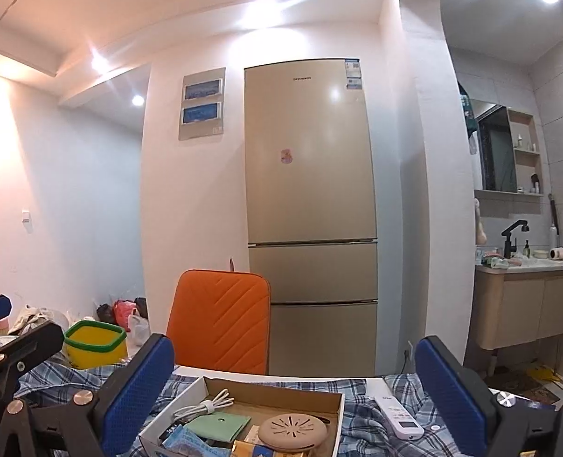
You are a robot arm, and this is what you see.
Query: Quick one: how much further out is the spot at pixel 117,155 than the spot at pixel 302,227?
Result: 1.92 meters
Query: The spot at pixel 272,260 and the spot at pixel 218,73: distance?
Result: 1.40 meters
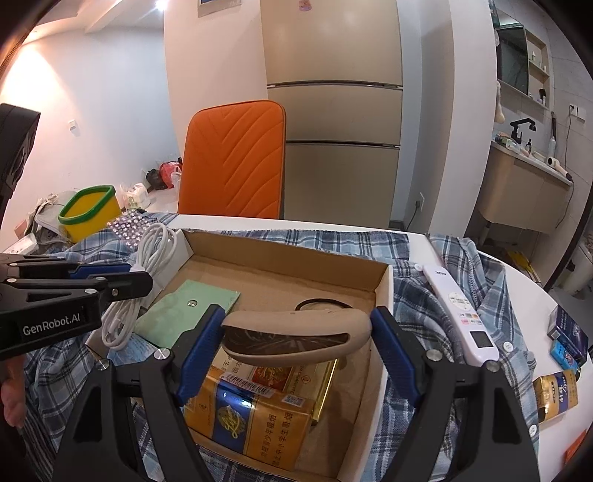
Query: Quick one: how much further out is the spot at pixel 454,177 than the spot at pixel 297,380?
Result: 0.71 meters
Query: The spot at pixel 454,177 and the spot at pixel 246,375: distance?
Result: 1.13 meters
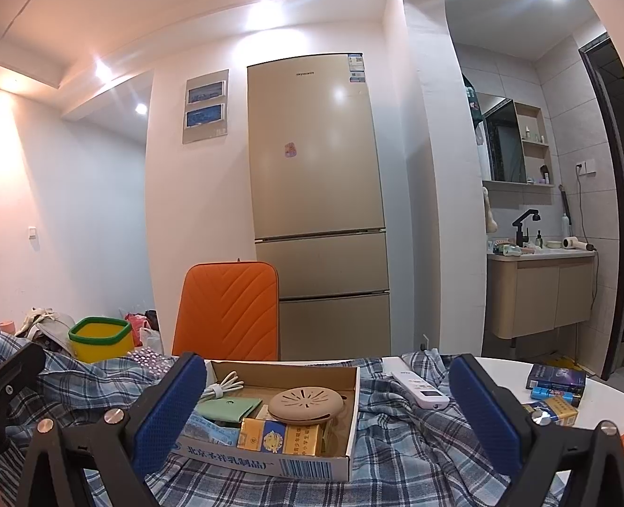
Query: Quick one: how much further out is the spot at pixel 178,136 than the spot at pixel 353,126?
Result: 0.59 meters
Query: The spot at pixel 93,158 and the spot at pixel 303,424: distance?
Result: 3.43 meters
